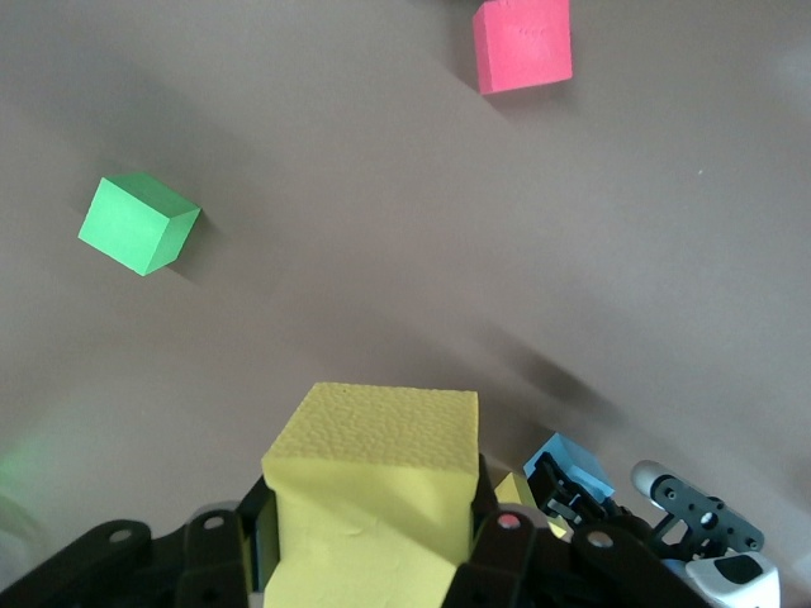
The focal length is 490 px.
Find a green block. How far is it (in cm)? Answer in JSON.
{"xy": [137, 223], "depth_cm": 40.6}
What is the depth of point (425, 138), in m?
0.440
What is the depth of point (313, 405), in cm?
15.5
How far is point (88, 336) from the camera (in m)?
0.510
